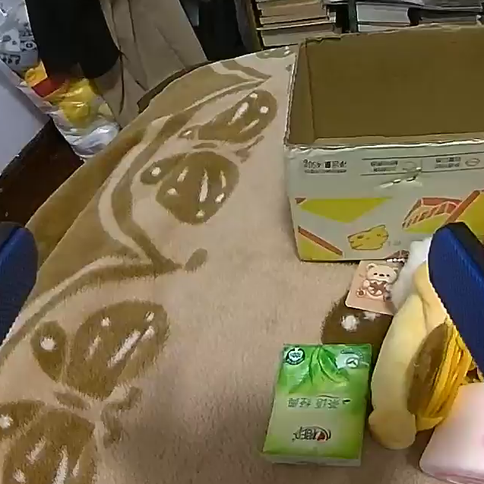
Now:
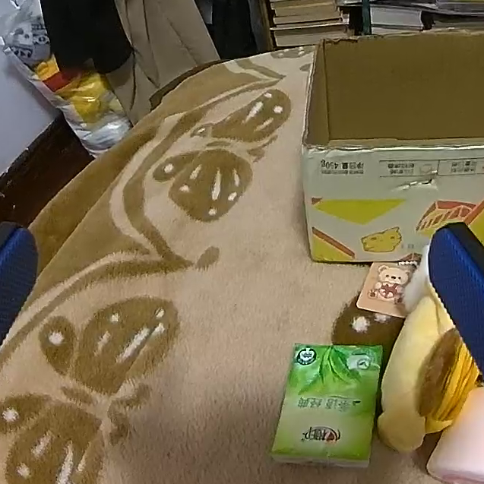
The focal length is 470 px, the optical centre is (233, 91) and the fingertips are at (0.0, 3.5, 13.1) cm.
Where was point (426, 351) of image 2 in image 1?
[414, 348]
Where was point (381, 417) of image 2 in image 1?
[372, 415]
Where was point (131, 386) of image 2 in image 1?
[123, 390]
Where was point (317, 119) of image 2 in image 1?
[301, 119]
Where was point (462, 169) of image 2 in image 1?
[446, 165]
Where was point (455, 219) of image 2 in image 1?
[443, 216]
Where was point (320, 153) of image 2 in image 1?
[302, 152]
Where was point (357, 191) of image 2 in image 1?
[341, 189]
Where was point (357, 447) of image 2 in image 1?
[348, 445]
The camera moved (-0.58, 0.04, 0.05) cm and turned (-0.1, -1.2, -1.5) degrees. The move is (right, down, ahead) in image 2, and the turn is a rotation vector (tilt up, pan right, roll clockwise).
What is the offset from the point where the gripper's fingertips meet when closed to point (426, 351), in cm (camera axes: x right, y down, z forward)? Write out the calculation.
Same point in image 1: (414, 348)
Lens distortion: too large to triangulate
Depth ≈ 19.8 cm
Right of the camera ≈ 9.8 cm
Down from the camera ≈ 13.2 cm
Offset = (right, down, depth) − fingertips = (9.8, 13.2, 19.8) − (0.0, 3.5, 13.1) = (9.8, 9.7, 6.7) cm
Between the fingers? no
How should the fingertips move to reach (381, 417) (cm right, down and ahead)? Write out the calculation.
Same point in image 1: (372, 415)
Lens distortion: too large to triangulate
Depth ≈ 19.6 cm
Right of the camera ≈ 7.9 cm
Down from the camera ≈ 17.3 cm
Offset = (right, down, depth) − fingertips = (7.9, 17.3, 19.6) − (0.0, 3.5, 13.1) = (7.9, 13.8, 6.5) cm
Between the fingers? no
